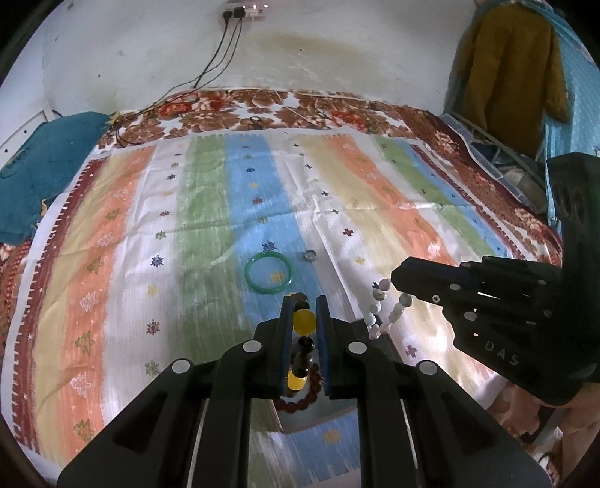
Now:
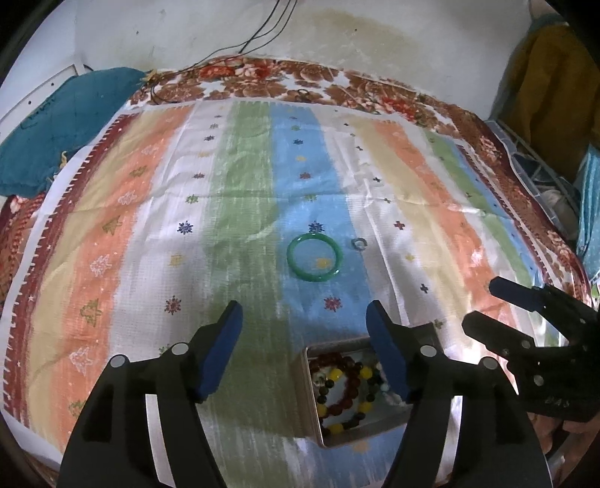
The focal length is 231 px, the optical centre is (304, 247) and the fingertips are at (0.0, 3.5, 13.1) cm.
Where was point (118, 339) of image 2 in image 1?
[111, 363]
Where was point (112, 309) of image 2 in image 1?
[103, 337]
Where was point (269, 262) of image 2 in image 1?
[230, 282]
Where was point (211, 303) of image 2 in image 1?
[184, 322]
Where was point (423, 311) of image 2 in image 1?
[377, 307]
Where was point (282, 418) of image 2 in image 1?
[254, 415]
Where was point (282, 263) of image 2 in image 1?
[241, 282]
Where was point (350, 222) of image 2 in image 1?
[300, 237]
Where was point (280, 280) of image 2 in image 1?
[241, 297]
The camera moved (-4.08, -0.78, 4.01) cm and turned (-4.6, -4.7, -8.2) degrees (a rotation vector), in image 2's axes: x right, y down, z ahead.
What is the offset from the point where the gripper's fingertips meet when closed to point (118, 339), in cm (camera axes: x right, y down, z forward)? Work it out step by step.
Same point in image 1: (111, 363)
Lens distortion: too large to triangulate
Depth by eye ~ 18.4 cm
Right of the camera ~ -21.2 cm
Down from the camera ~ 10.5 cm
From the fingertips = (right, down, depth) - fingertips = (-21.2, 10.5, 18.4) - (0.0, 3.5, 13.1) = (-21.2, 7.0, 5.3) cm
Is that point where the fingertips would close? no
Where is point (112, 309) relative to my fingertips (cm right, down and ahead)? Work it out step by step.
Same point in image 1: (103, 337)
Lens distortion: too large to triangulate
Depth by eye ~ 20.1 cm
Right of the camera ~ -23.4 cm
Down from the camera ~ 7.5 cm
From the fingertips = (right, down, depth) - fingertips = (-23.4, 7.5, 20.1) - (0.0, 3.5, 13.1) = (-23.4, 4.0, 7.0) cm
Is that point where the fingertips would close? no
